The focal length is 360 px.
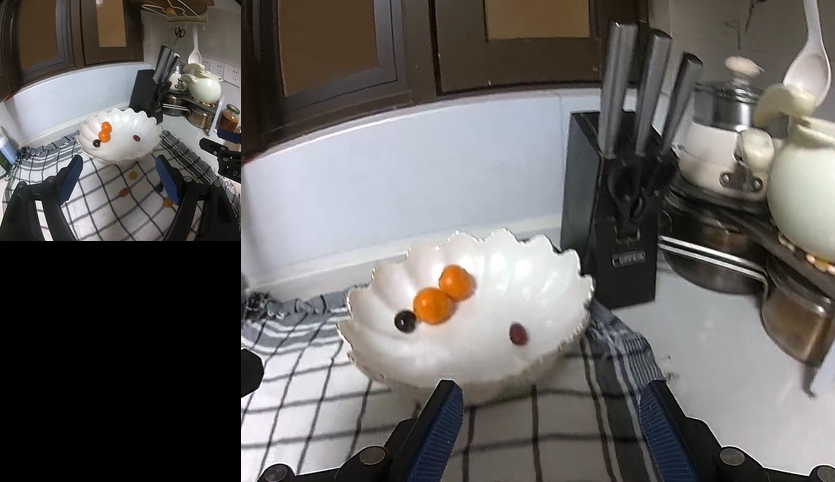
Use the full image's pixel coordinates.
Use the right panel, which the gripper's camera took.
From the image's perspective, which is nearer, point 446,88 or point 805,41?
point 805,41

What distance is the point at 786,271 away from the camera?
318mm

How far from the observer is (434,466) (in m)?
0.08

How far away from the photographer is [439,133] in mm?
477

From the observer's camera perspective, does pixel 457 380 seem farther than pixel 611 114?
Yes

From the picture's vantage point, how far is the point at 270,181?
43.0 centimetres

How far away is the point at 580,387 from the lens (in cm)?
32.3

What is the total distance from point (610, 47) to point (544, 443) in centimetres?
34.0

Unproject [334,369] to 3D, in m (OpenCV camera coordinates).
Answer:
(-0.249, 0.146, 0.359)

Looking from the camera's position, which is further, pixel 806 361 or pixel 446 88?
pixel 446 88

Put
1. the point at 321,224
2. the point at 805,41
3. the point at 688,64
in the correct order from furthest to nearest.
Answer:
the point at 321,224 → the point at 805,41 → the point at 688,64

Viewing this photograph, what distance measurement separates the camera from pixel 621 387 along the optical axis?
0.32 meters

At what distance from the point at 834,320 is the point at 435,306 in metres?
0.45

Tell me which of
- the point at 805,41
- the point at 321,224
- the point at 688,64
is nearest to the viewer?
the point at 688,64

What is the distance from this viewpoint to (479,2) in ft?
1.50

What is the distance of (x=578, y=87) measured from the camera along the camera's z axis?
1.803 feet

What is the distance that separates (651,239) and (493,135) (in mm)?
264

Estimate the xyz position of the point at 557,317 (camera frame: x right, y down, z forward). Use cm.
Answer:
(2.2, 8.4, 38.5)

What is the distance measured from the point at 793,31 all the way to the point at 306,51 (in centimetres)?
76.1

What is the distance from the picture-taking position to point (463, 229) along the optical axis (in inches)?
21.57

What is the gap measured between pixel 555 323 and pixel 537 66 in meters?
0.40

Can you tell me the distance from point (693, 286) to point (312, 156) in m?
0.58

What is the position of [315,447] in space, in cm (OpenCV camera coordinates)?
(-22.7, 19.5, 25.7)
